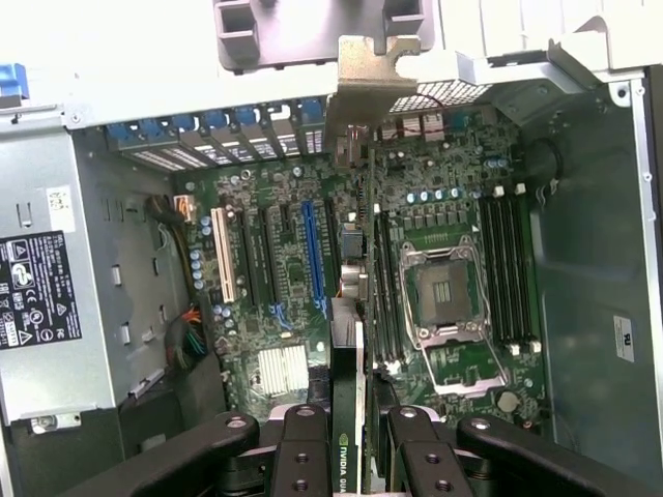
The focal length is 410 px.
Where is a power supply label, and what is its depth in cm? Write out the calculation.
Position in the image: (37, 300)
Opposite edges: (27, 235), (41, 343)
Size in the image = √((41 − 27)² + (343 − 235)²) = 109 px
Physical size ≈ 6.4 cm
Distance from the camera = focal length × physical size ÷ size in the image = 410 × 6.4 ÷ 109 = 24.1 cm
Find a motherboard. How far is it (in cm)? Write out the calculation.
Position in the image: (275, 228)
Opposite edges: (206, 308), (532, 263)
Size in the image = √((532 − 206)² + (308 − 263)²) = 329 px
Physical size ≈ 31.2 cm
Distance from the camera = focal length × physical size ÷ size in the image = 410 × 31.2 ÷ 329 = 38.9 cm
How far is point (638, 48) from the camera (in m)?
0.231
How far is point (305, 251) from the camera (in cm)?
38.4
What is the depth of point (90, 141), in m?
0.249
